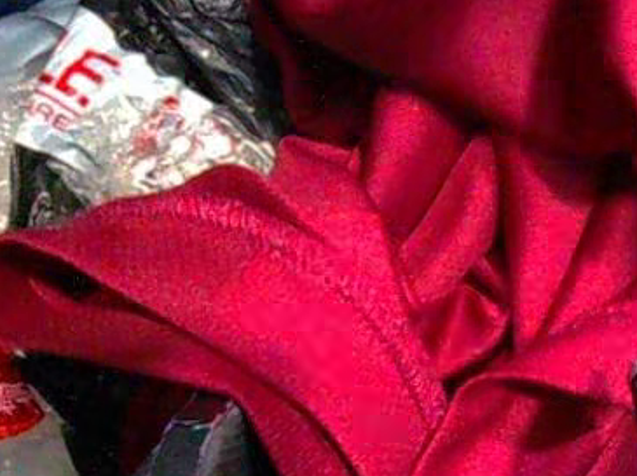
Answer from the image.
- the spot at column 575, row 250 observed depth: 0.14 m
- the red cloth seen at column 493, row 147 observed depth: 0.16 m
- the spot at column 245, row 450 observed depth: 0.10 m
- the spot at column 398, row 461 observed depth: 0.10 m
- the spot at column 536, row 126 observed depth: 0.15 m
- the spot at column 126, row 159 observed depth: 0.22 m
